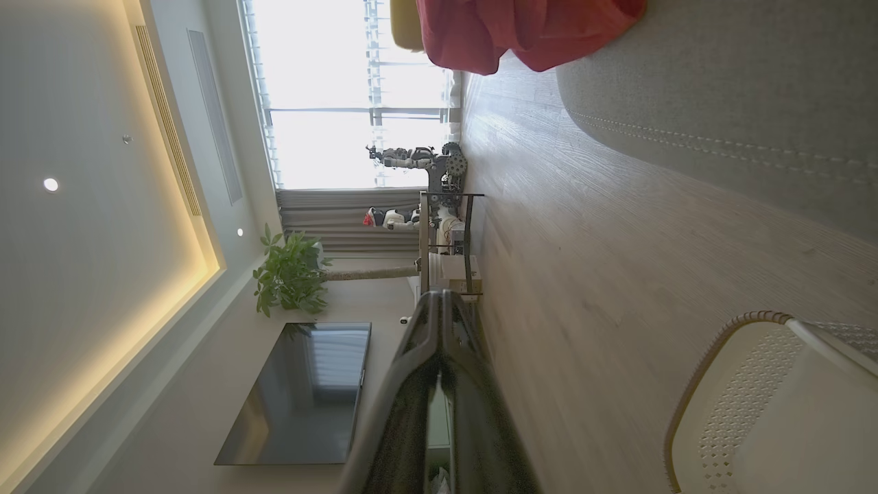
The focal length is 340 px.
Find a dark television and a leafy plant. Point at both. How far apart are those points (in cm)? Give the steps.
Dark television: pixel (297, 416), depth ≈ 234.6 cm
Leafy plant: pixel (291, 276), depth ≈ 370.7 cm
Offset in the image plane ≈ 104.7 cm
Depth offset = 370.7 − 234.6 = 136.1 cm
Total distance = √(offset in the image plane² + depth offset²) = √(104.7² + 136.1²) = 171.7 cm
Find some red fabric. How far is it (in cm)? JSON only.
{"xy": [553, 31], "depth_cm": 27.8}
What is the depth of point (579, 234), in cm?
107.1
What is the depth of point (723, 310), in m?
0.555
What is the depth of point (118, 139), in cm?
256.1
